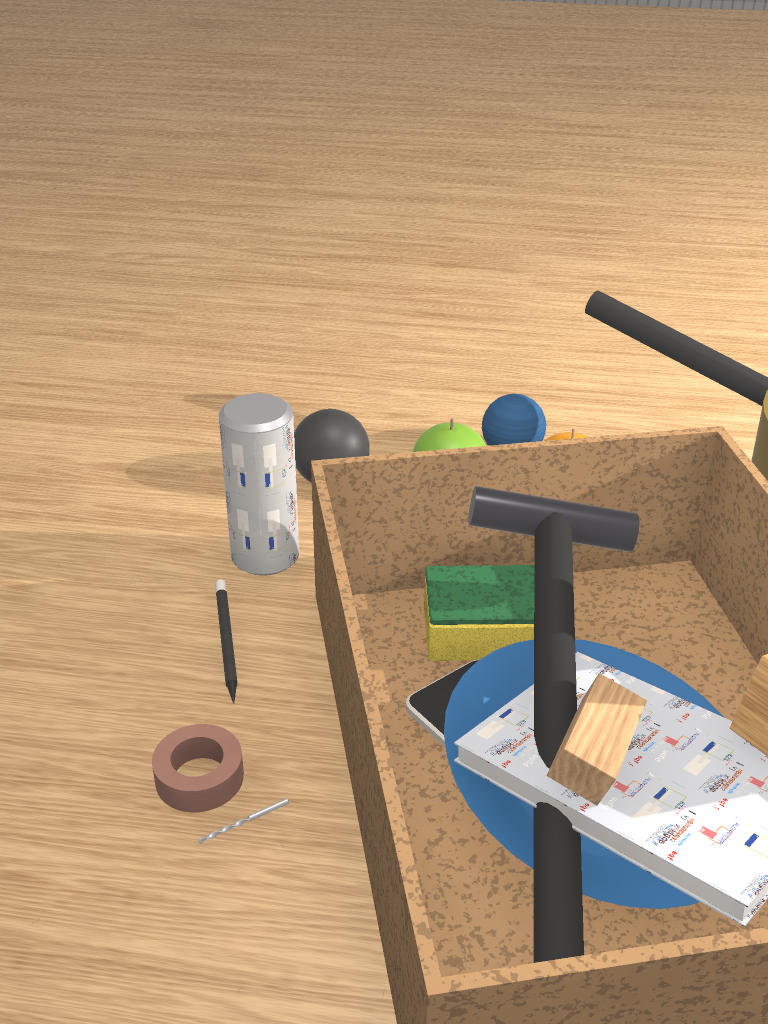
does pixel (762, 226) exceed 0.7 metres in distance from the camera
yes

The can at (260, 482) or pixel (202, 361), farther from camera?
pixel (202, 361)

From the sponge at (477, 609), how far is the can at (260, 482)?
0.181 metres

How far does the camera sit from the sponge at (477, 609)?
0.755 metres

Estimate the camera's range to pixel (520, 614).
0.751 metres

